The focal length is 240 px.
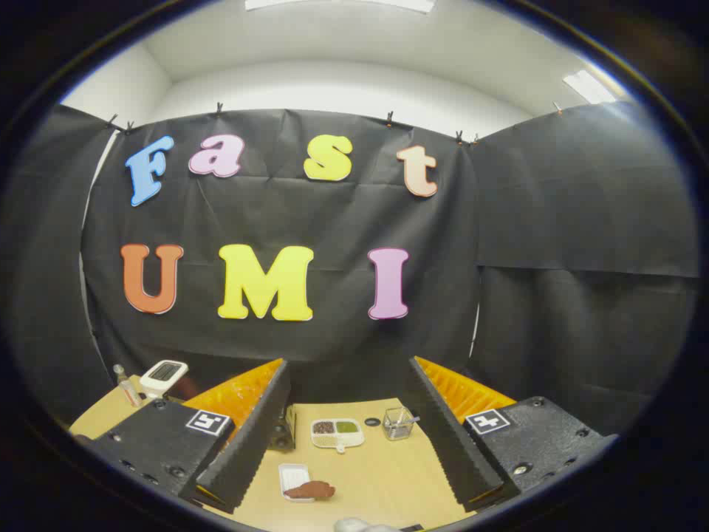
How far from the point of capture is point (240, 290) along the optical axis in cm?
78.9

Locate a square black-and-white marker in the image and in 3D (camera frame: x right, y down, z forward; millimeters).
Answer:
[207,422], at (-55, 67, 56)

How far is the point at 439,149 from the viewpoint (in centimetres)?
94.7

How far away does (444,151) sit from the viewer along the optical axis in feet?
3.123

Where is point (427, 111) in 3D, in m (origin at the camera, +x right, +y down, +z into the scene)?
(0.386, -0.933, 0.941)

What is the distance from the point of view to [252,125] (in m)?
0.776

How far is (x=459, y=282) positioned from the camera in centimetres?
92.1

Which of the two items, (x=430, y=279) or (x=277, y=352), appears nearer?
(x=277, y=352)

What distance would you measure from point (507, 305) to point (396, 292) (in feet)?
1.484

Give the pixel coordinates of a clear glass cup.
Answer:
(398, 422)

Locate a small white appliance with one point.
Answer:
[164, 376]

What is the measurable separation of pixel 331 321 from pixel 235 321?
0.361m

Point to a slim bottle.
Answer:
(127, 387)

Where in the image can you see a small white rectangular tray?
(294, 478)

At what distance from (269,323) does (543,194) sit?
1152 millimetres

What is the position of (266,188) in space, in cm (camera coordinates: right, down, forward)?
(-32.9, -34.0, 81.4)

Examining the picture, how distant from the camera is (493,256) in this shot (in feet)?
2.820

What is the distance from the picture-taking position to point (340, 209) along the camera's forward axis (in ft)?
2.879

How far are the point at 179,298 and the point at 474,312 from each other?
1203 mm

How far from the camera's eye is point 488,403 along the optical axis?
3.03 inches

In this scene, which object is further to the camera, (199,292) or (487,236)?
(487,236)

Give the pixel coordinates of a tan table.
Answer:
(388, 480)
